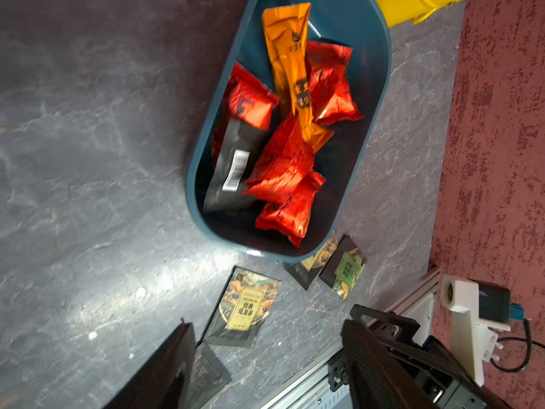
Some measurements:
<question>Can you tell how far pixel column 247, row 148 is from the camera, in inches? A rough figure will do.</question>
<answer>The camera is 8 in from pixel column 247, row 148.</answer>
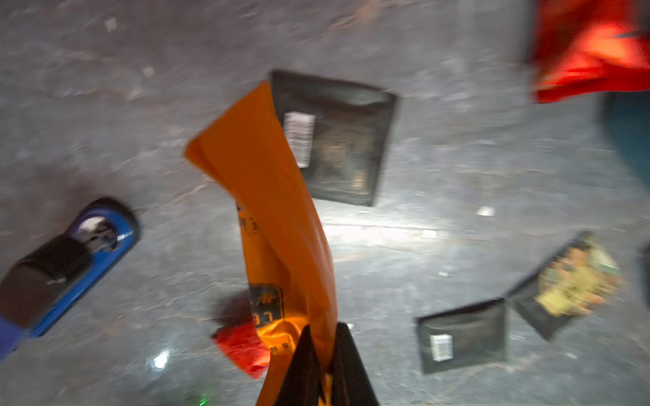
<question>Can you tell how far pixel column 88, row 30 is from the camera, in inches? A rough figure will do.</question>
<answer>The camera is 6 in from pixel column 88, row 30.</answer>
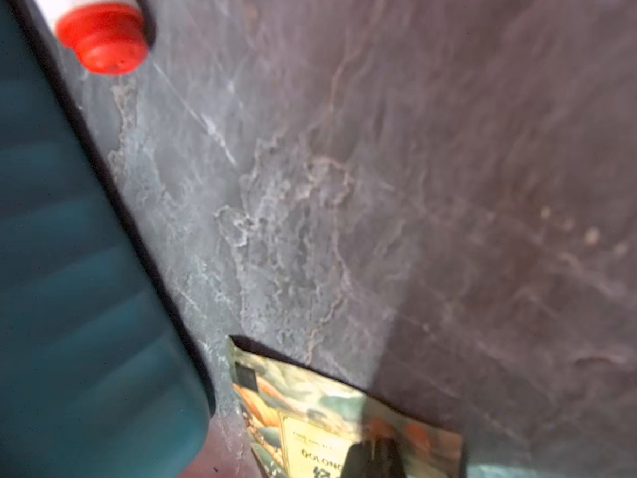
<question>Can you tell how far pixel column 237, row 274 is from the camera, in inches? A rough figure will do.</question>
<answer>The camera is 4 in from pixel column 237, row 274.</answer>
